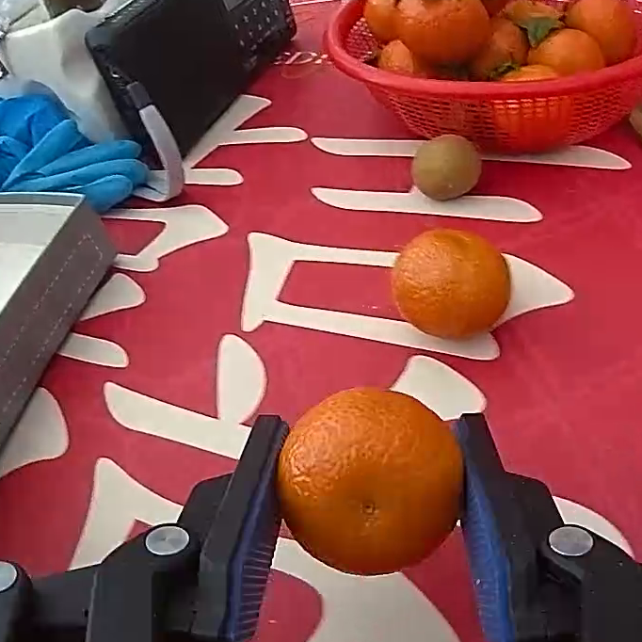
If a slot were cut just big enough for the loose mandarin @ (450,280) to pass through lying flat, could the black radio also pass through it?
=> no
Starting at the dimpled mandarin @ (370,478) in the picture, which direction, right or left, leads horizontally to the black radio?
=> left
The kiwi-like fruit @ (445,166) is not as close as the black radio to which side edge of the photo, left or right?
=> left
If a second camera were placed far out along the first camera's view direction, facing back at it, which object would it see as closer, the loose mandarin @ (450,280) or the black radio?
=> the black radio
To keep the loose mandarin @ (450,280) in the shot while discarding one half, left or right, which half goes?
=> left
